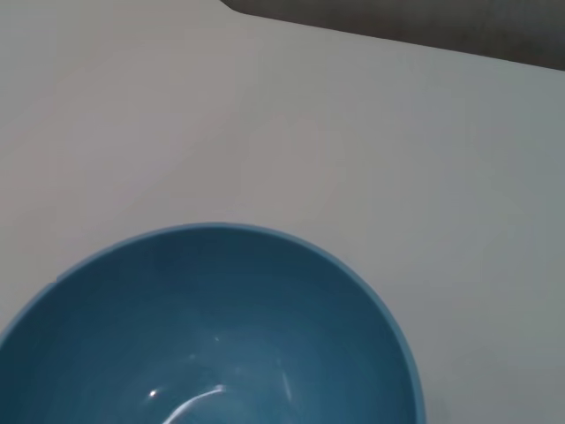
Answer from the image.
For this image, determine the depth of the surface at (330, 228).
33.7 cm.
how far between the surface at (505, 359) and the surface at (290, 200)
15.9 cm.
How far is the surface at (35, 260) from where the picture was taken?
32.8 cm.
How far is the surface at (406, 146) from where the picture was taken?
38.9 cm.
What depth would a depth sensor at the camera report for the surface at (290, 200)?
35.5 cm.
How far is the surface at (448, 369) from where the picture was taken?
26.7 cm.
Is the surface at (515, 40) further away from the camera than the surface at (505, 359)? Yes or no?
Yes.
